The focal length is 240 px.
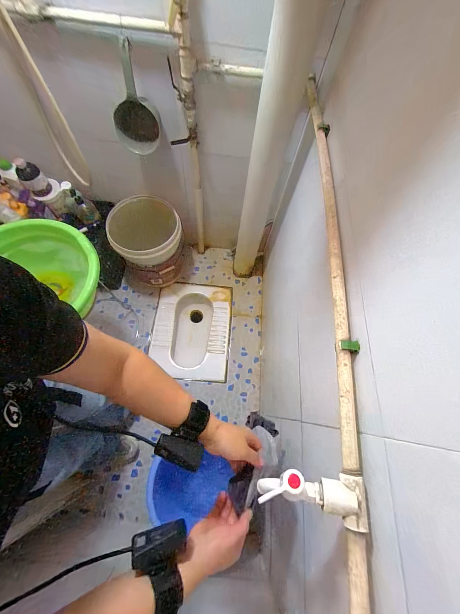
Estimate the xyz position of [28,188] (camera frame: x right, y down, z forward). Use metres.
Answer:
(-0.854, -0.500, 1.017)

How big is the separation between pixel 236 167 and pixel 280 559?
1.429 meters

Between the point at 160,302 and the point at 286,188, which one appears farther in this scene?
the point at 160,302

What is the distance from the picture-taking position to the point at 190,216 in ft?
4.421

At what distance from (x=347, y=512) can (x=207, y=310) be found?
123.2cm

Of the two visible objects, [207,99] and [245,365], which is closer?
[207,99]

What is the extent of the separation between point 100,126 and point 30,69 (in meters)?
0.219

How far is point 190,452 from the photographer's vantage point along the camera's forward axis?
361 mm

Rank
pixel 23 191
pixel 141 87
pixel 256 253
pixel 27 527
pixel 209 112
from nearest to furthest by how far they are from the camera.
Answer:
1. pixel 27 527
2. pixel 141 87
3. pixel 209 112
4. pixel 23 191
5. pixel 256 253

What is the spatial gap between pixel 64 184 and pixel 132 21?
664mm

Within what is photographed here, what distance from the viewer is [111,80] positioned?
72.5cm

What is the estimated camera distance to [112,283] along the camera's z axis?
1.317 meters

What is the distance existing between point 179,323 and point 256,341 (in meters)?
0.497

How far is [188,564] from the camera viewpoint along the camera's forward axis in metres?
0.329

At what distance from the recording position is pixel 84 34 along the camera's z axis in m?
0.633

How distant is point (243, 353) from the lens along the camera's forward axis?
48.90 inches

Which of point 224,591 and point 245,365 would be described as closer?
point 224,591

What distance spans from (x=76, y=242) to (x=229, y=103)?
0.674 m

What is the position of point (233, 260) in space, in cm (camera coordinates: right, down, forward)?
(2.1, -28.2, 146.7)

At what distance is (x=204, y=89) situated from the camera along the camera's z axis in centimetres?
74.6

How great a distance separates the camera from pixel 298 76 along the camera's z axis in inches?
25.76

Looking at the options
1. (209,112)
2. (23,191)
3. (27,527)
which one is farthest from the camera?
(23,191)

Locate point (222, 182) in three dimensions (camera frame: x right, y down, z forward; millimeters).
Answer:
(-38, -601, 1159)
